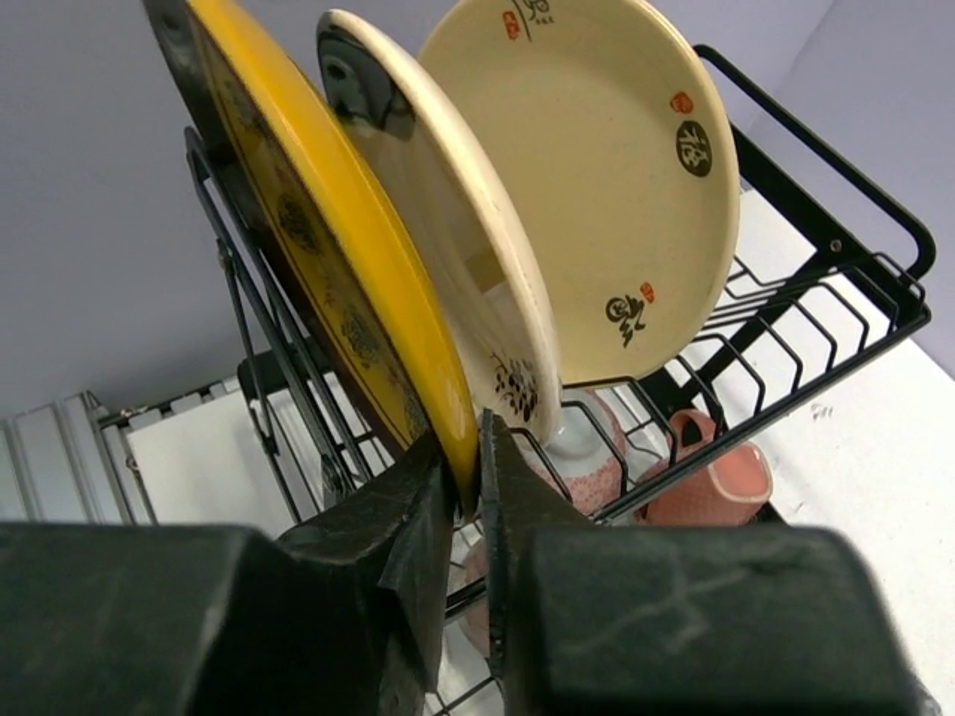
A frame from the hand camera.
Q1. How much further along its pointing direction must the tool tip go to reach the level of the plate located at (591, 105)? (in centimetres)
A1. about 11.3 cm

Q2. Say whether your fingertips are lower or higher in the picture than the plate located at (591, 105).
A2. lower

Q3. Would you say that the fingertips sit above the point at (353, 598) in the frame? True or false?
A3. true

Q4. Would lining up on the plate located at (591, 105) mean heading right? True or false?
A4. true

